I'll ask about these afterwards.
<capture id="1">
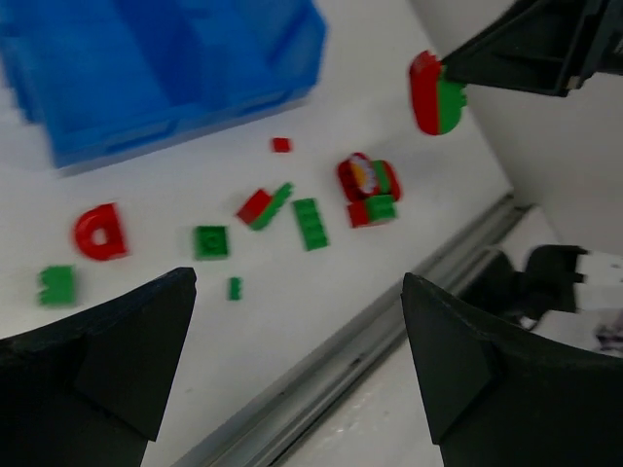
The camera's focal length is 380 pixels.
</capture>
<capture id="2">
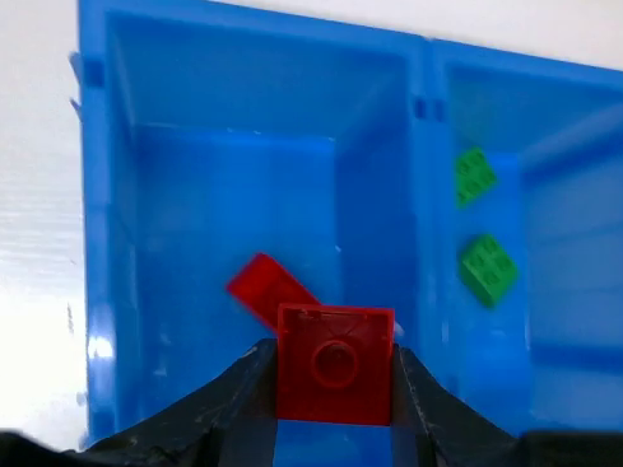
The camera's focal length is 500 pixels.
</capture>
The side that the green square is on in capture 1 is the left.
